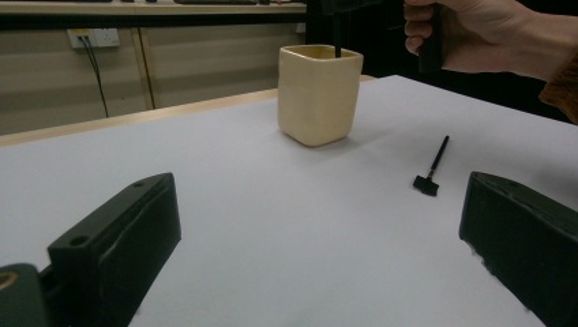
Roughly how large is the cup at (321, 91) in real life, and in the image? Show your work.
Real size: about 13.7 cm
Edge pixels: (321, 45), (321, 145)
Size in the image = 145 - 45 = 100 px
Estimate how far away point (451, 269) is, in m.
0.223
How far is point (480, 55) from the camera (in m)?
0.303
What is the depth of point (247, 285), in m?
0.202
